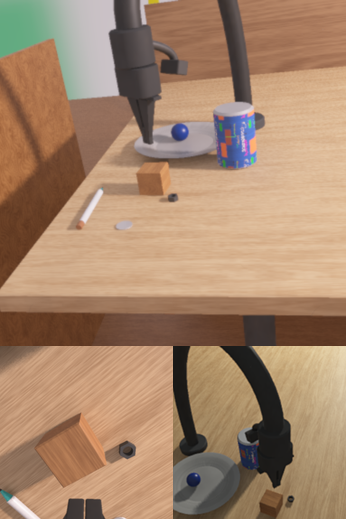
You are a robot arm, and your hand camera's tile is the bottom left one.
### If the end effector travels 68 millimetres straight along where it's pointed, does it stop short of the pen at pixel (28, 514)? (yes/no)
yes

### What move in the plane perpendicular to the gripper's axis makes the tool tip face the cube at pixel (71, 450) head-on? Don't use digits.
eleven millimetres to the left, fifteen millimetres up

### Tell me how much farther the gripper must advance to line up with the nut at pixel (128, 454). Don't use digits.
ninety-one millimetres

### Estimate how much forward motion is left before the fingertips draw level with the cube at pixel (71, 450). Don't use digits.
fifty millimetres

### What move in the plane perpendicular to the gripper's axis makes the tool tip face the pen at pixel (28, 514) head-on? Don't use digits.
sixty-eight millimetres to the left, seventy-nine millimetres down

